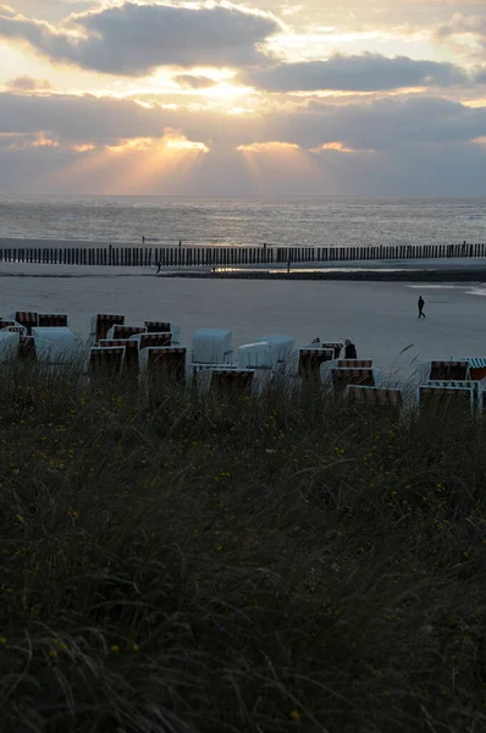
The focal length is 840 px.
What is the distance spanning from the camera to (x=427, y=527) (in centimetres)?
629

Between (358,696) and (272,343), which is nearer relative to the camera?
(358,696)

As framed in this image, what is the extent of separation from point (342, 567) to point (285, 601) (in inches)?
33.1

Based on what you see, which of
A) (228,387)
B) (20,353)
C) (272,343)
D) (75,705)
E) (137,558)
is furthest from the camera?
(272,343)

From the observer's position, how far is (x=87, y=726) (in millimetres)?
3148

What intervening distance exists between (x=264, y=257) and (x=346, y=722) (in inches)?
2566

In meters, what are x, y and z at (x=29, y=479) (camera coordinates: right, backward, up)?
(-1.39, -5.50, -0.74)

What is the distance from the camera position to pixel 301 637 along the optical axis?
3816 mm

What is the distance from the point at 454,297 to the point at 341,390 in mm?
27706

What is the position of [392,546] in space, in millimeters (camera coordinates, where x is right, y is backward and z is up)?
(1036, -5828, -1247)

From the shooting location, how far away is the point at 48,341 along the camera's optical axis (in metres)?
14.2

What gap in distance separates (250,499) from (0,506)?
170 cm

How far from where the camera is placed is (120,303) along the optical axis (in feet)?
99.5

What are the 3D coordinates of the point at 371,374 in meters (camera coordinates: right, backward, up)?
(1.85, -12.11, -0.11)

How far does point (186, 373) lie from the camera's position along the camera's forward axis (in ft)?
39.3

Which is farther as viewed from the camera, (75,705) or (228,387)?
(228,387)

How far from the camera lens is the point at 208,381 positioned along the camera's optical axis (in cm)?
1004

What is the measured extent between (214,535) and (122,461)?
1.67 meters

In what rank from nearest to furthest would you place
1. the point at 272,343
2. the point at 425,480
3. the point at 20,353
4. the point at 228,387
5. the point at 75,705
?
the point at 75,705
the point at 425,480
the point at 228,387
the point at 20,353
the point at 272,343

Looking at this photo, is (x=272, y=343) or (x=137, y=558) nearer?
(x=137, y=558)

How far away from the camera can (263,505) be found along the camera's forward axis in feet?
18.6

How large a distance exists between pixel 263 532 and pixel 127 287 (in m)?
31.8

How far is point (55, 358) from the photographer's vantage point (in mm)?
11312
